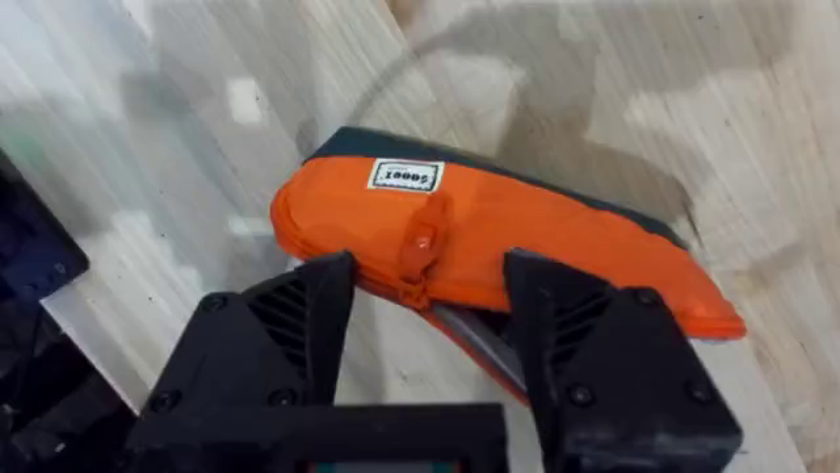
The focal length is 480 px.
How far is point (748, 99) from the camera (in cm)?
24.2
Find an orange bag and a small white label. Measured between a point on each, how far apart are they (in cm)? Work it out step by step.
Orange bag: at (389, 197), depth ≈ 23.9 cm
Small white label: at (400, 175), depth ≈ 24.3 cm
Difference across the image ≈ 1.3 cm
Depth difference = 24.3 - 23.9 = 0.4 cm
Straight-line distance = √(difference across the image² + depth difference²) = √(1.3² + 0.4²) = 1.4 cm
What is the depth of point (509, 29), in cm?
25.0
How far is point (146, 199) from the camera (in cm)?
32.8
